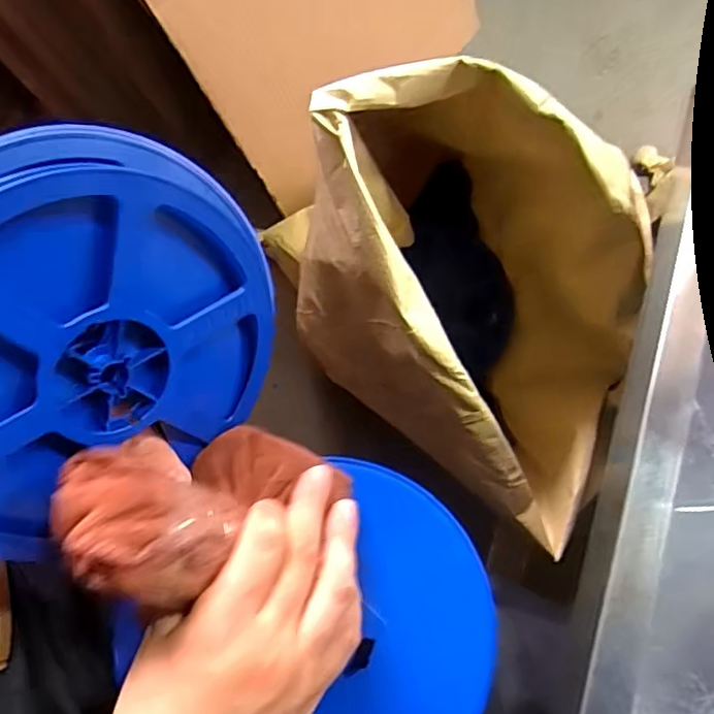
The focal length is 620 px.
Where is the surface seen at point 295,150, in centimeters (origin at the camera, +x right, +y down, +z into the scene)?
(-7.7, -26.0, 77.9)

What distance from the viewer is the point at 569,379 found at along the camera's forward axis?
61.2 centimetres

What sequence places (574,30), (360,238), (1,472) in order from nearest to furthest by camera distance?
(1,472) < (360,238) < (574,30)

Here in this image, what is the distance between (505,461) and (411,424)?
0.11 meters

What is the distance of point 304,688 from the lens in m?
0.27

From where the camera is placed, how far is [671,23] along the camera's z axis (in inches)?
35.14

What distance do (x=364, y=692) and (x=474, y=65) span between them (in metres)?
0.38

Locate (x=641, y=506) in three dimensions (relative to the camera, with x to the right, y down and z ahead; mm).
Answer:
(154, 81, 336)

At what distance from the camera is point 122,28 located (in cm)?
63.8

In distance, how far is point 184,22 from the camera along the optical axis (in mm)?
633

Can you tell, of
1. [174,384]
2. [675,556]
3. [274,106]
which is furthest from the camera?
[274,106]

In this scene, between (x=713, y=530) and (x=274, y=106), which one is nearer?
(x=713, y=530)

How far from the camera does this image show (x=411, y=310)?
1.430ft

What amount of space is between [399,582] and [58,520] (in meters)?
0.18

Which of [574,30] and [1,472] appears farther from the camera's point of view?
[574,30]

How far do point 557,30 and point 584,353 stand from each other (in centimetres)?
58.9

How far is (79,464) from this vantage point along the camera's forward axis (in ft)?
0.83

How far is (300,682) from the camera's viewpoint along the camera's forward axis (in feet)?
0.89

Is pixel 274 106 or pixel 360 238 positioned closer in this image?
pixel 360 238

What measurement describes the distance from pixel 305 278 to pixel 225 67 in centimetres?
29.8

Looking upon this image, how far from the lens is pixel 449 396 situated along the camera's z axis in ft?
1.52

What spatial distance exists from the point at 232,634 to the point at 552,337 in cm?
46.4

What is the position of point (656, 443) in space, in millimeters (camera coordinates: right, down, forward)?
(168, 48, 347)
